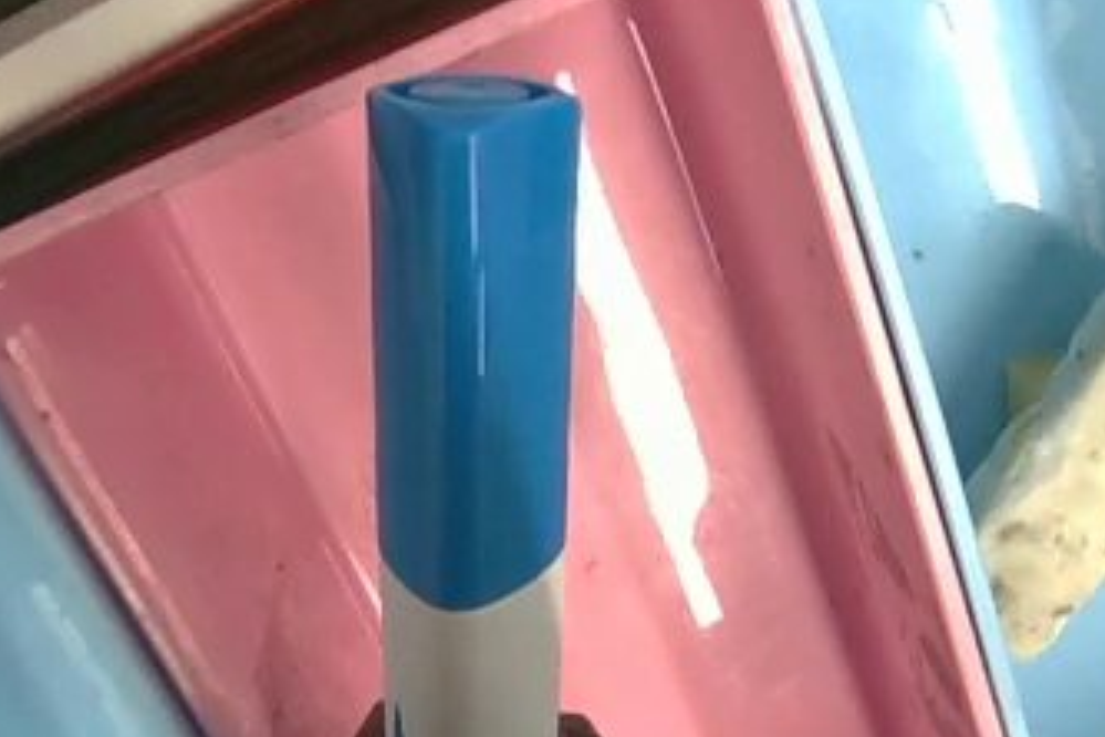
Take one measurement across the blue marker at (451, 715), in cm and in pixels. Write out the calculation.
Physical span ≈ 1.1 cm
Edges: (389, 715), (555, 715)
Span in the image = 555 - 389 = 166 px
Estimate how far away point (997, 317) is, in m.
0.186
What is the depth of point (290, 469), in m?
0.189
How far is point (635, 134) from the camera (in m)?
0.169
